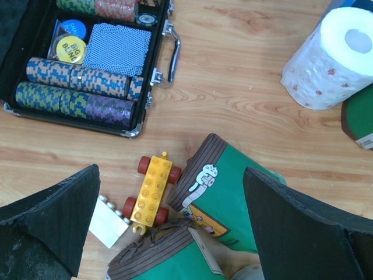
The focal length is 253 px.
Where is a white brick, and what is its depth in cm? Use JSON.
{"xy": [108, 221], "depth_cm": 34.0}
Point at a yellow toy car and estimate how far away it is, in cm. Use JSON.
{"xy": [152, 190], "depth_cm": 35.7}
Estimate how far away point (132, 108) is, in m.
0.372
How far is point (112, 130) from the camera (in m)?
0.372
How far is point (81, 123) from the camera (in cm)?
37.4
